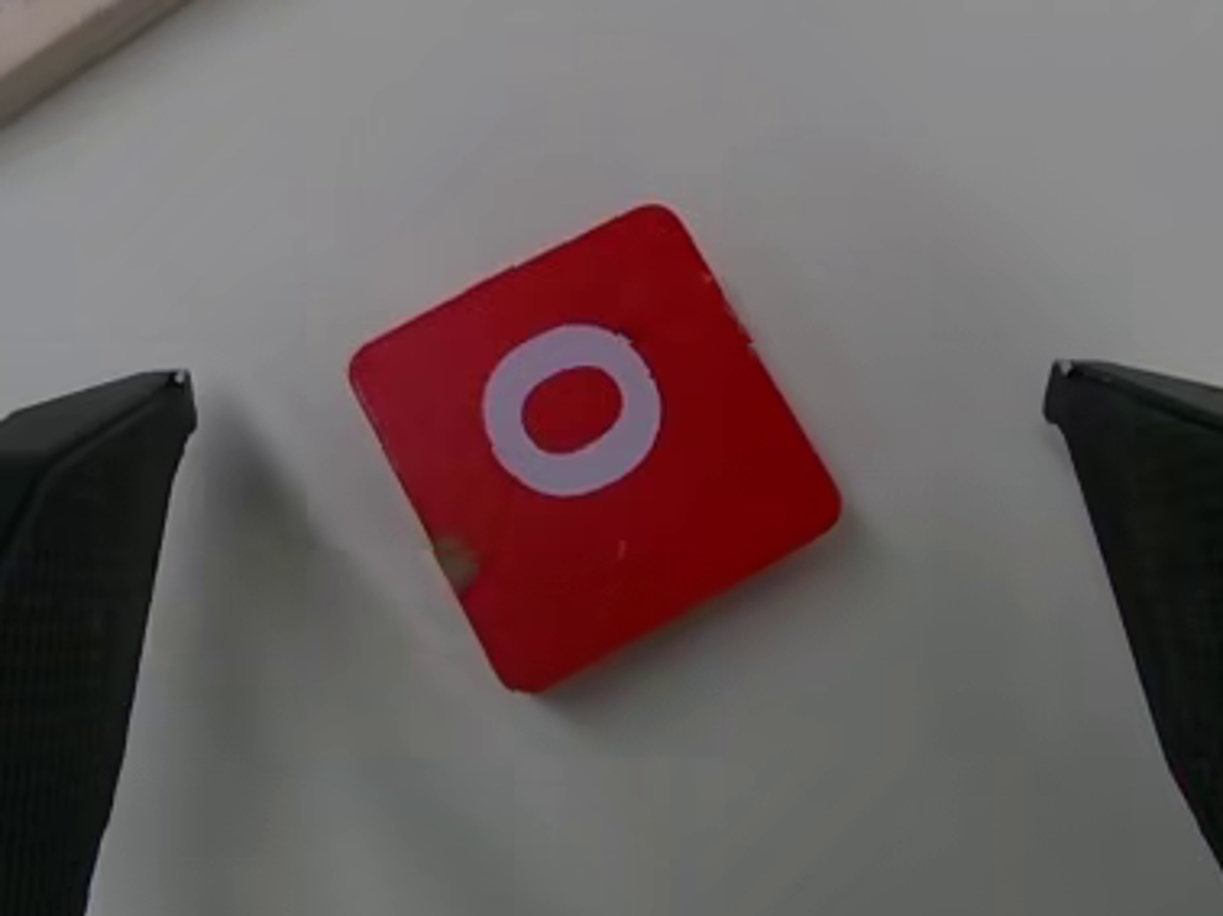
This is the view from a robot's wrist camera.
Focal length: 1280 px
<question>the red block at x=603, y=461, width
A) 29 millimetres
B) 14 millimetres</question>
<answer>A) 29 millimetres</answer>
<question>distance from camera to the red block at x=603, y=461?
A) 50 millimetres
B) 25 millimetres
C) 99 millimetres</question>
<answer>C) 99 millimetres</answer>
